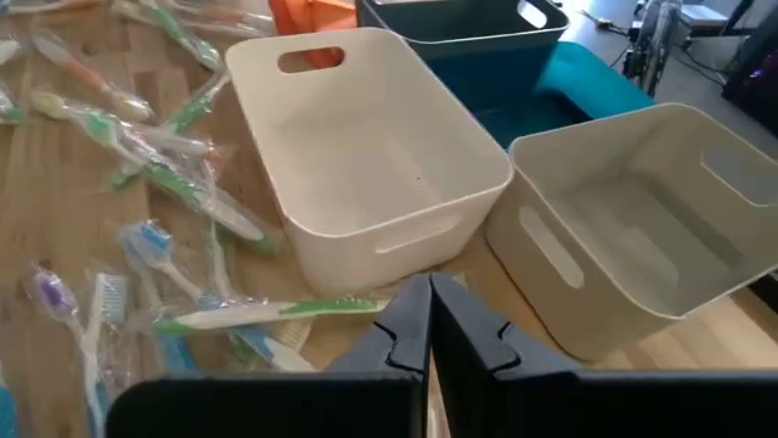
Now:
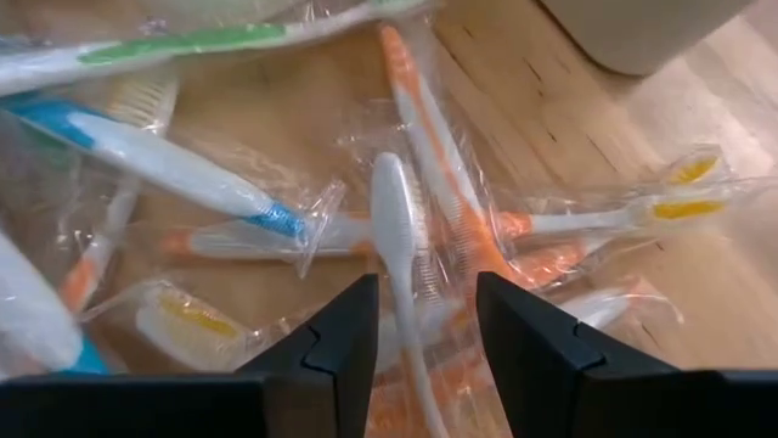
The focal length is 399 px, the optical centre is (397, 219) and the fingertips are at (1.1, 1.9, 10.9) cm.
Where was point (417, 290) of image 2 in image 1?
out of view
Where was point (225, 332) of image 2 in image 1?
out of view
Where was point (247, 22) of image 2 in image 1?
[358, 298]
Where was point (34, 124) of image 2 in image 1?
[248, 342]
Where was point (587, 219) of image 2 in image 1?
out of view
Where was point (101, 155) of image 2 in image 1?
[272, 362]
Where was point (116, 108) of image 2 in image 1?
[283, 336]
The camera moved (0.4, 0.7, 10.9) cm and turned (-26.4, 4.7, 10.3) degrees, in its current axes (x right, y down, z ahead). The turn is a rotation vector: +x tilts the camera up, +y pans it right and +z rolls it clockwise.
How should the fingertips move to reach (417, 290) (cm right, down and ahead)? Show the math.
Match in image 1: out of view, so can't triangulate
Estimated depth ≈ 12.4 cm
Right of the camera = (x - centre x) * depth / focal length = (417 - 397) * 12.4 / 399 = 0.6 cm
Down from the camera = (y - centre y) * depth / focal length = (290 - 219) * 12.4 / 399 = 2.2 cm
From the fingertips = (right, down, depth) - fingertips = (0.6, 2.2, 12.4) - (1.1, 1.9, 10.9) = (-0.5, 0.3, 1.5) cm
Between the fingers? maybe
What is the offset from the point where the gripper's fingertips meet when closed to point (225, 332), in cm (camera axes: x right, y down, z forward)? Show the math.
Match in image 1: out of view, so can't triangulate
Estimated depth ≈ 11.3 cm
Right of the camera = (x - centre x) * depth / focal length = (225 - 397) * 11.3 / 399 = -4.9 cm
Down from the camera = (y - centre y) * depth / focal length = (332 - 219) * 11.3 / 399 = 3.2 cm
From the fingertips = (right, down, depth) - fingertips = (-4.9, 3.2, 11.3) - (1.1, 1.9, 10.9) = (-6.0, 1.3, 0.4) cm
Between the fingers? no
